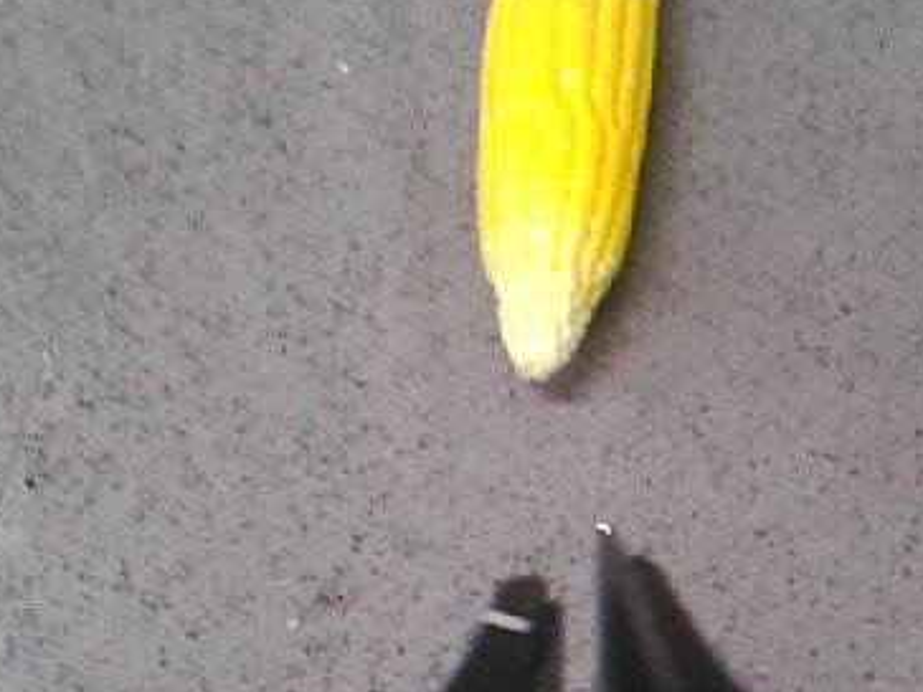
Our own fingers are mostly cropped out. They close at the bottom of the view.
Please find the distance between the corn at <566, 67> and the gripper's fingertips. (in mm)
249
